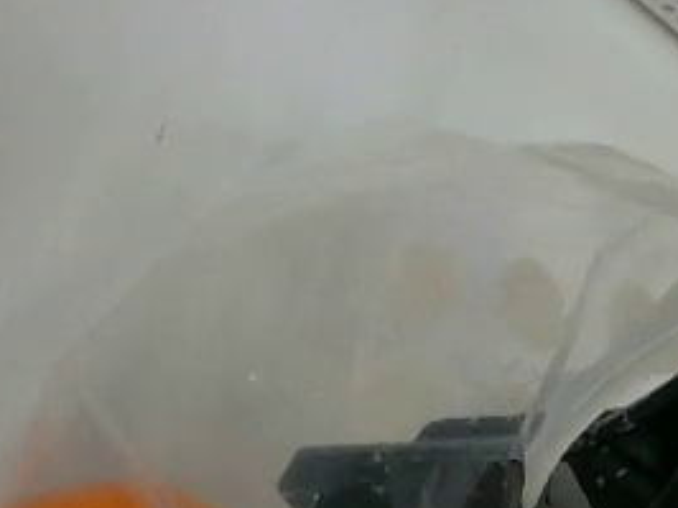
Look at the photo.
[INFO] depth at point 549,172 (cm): 42.5
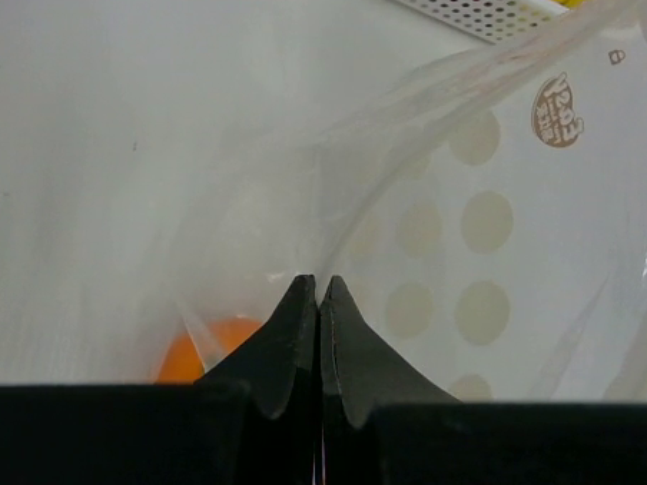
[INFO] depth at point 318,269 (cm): 39.1
